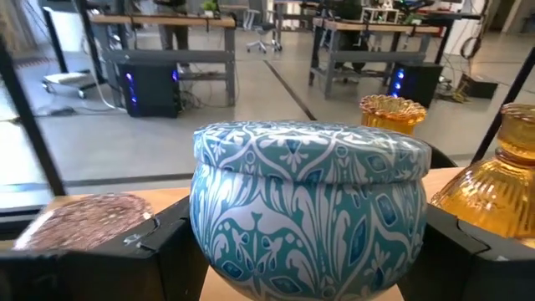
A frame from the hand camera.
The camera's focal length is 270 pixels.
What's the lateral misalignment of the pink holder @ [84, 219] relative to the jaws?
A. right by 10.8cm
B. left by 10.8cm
B.
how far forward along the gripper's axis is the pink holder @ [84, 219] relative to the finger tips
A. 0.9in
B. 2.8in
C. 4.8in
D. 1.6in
A.
